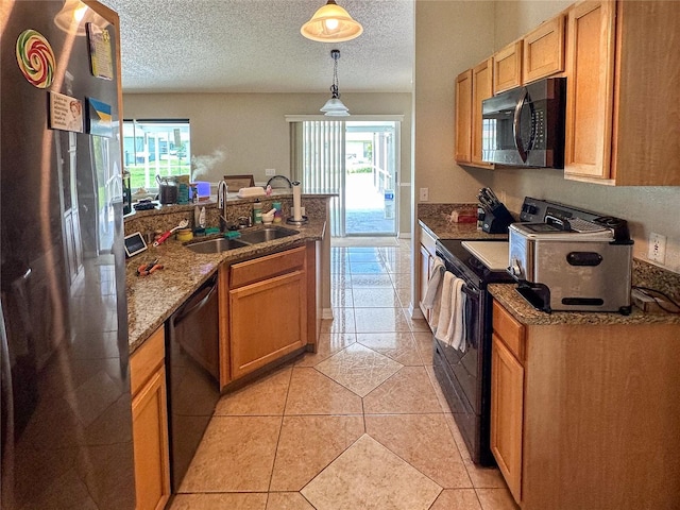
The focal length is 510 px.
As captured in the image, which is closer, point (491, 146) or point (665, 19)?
point (665, 19)

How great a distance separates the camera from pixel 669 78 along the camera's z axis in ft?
5.45

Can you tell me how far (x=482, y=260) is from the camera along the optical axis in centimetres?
244

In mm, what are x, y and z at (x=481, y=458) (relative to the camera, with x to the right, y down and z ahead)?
(629, 902, 2246)

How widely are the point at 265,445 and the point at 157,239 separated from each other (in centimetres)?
133

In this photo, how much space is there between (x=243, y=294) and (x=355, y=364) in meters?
1.00

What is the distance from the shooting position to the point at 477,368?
2.21 meters

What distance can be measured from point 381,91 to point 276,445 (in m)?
6.67

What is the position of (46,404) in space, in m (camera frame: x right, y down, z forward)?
(-0.55, 0.28, 0.95)

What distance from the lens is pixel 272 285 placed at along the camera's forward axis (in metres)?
3.03

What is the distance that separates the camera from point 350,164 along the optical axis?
8703 mm

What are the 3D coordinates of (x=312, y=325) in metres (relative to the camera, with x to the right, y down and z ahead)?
(-0.19, 0.49, 3.51)

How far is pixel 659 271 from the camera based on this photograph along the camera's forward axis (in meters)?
1.91

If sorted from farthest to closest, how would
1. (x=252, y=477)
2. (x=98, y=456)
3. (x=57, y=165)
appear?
1. (x=252, y=477)
2. (x=98, y=456)
3. (x=57, y=165)

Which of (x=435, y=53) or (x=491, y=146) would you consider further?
(x=435, y=53)

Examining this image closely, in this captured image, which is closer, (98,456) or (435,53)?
(98,456)

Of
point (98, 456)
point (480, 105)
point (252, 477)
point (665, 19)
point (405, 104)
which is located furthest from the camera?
point (405, 104)

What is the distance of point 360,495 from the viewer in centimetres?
207

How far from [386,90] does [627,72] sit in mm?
6609

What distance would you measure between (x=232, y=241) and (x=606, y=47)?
235 cm

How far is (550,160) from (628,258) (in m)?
0.60

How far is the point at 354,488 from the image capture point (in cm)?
212

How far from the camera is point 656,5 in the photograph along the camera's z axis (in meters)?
1.63
